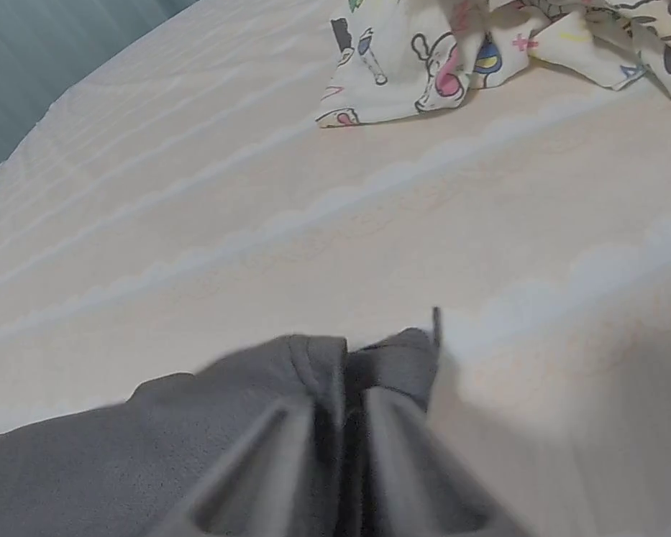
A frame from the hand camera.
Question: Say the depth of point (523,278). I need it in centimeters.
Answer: Looks like 11.5 centimeters.

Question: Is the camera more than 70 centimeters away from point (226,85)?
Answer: Nope.

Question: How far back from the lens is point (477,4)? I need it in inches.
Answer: I'd say 5.6 inches.

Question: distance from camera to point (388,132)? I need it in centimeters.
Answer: I'd estimate 18.0 centimeters.

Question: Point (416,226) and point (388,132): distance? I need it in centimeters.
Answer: Around 6.4 centimeters, point to point.

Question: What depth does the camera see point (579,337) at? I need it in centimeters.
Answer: Roughly 9.9 centimeters.

